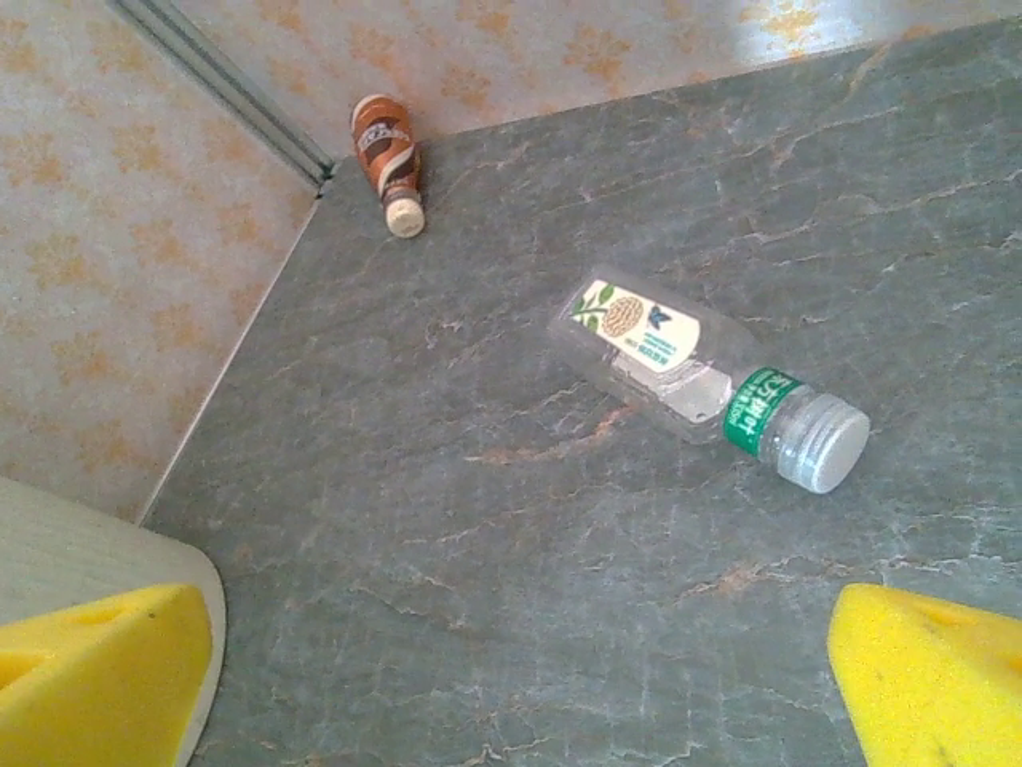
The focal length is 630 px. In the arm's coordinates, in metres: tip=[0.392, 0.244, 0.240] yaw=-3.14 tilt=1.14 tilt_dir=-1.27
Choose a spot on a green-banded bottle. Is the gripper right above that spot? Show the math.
Green-banded bottle: pixel (703, 376)
Going straight down, the gripper lands at: (812, 730)
Offset right in the picture ≈ -0.002 m
Offset up in the picture ≈ 0.139 m
Picture right, in the arm's axes = (cos(yaw), sin(yaw)) = (cos(-3.14), sin(-3.14)) = (-1.000, -0.002)
Picture up, in the arm's axes = (-sin(yaw), cos(yaw)) = (0.002, -1.000)
Move = offset right × picture right + offset up × picture up = -0.002 × (-1.000, -0.002) + 0.139 × (0.002, -1.000) = (0.002, -0.139) m
New position = tip + move = (0.392, 0.244) + (0.002, -0.139) = (0.394, 0.105) m
Length of the move = √(0.002² + (-0.139)²) = 0.139 m
Lined up (within 0.02 m)? 0.139 ≥ 0.02, so no
